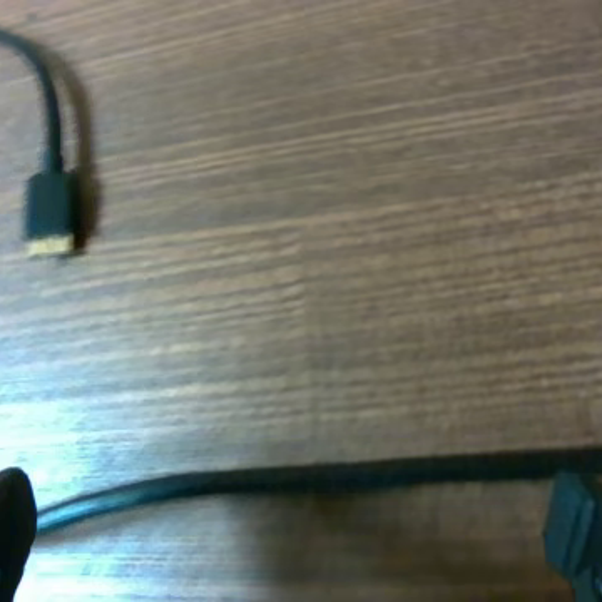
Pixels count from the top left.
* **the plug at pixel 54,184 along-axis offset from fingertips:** 95 millimetres
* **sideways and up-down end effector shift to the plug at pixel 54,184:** left by 76 millimetres, then up by 34 millimetres
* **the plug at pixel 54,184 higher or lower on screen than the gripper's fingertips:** higher
